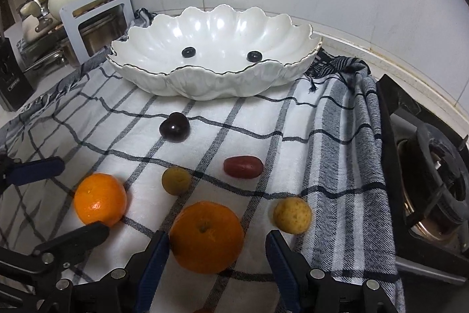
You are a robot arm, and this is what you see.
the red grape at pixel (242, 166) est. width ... 2 cm.
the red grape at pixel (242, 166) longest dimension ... 3 cm.
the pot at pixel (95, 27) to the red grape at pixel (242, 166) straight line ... 44 cm.
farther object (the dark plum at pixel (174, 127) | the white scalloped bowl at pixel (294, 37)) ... The white scalloped bowl.
